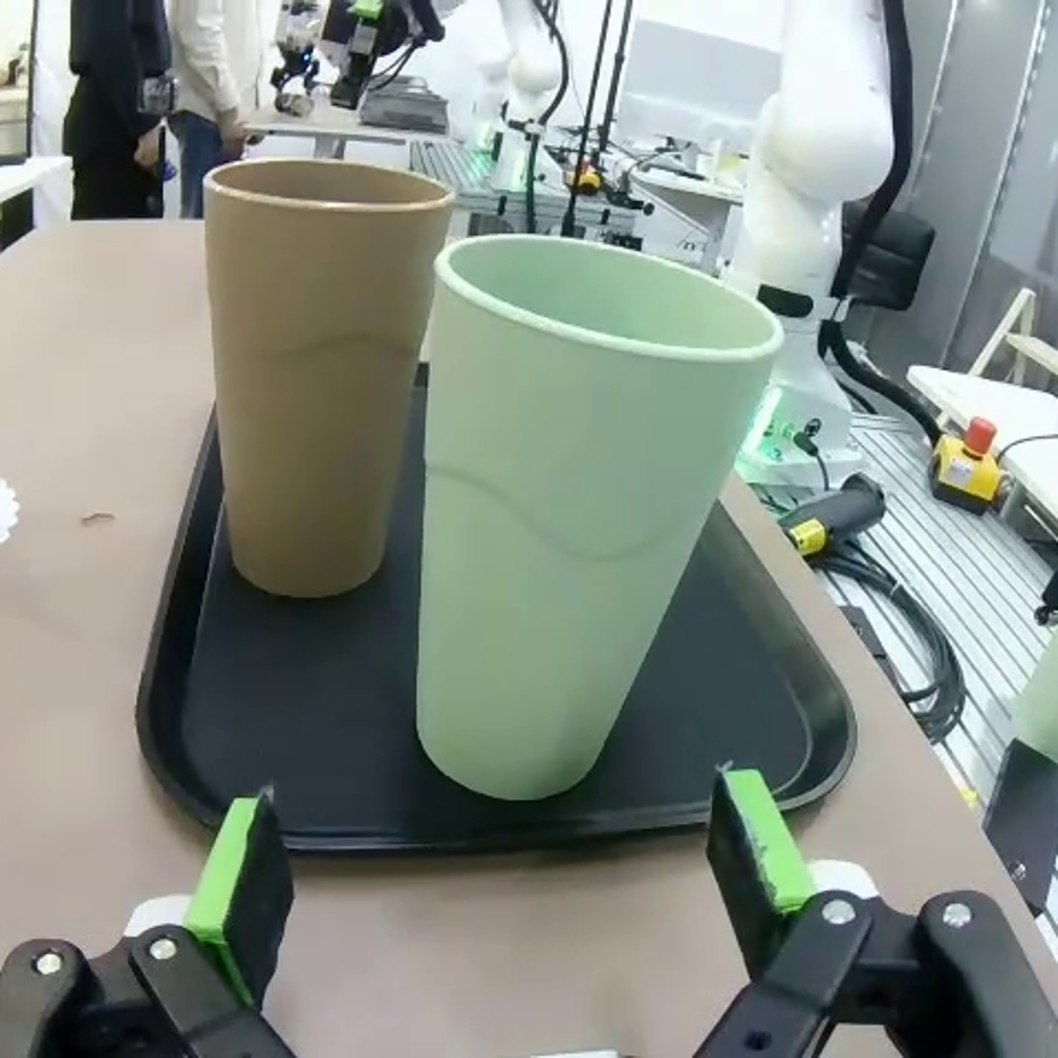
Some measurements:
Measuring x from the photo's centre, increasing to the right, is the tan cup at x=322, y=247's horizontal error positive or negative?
negative

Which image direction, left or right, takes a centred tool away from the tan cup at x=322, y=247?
right

